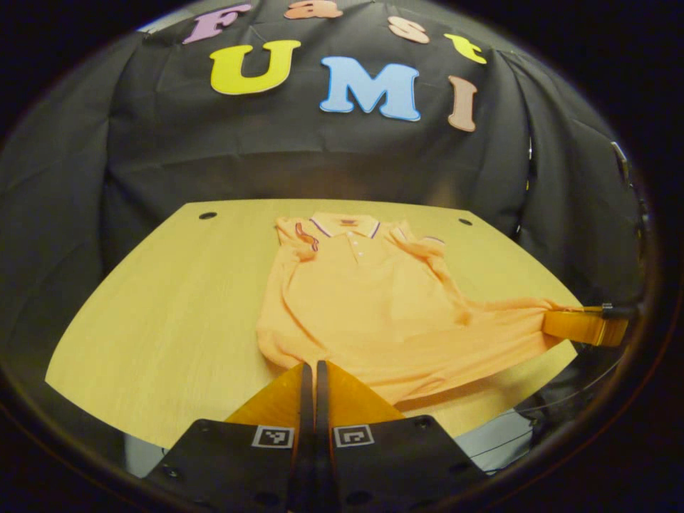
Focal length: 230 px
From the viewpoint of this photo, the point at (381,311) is 33 centimeters away.
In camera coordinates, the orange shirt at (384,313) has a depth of 32 centimeters.
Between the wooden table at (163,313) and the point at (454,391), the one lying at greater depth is the wooden table at (163,313).
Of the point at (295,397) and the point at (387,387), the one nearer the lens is the point at (295,397).
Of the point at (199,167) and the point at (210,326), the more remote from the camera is the point at (199,167).
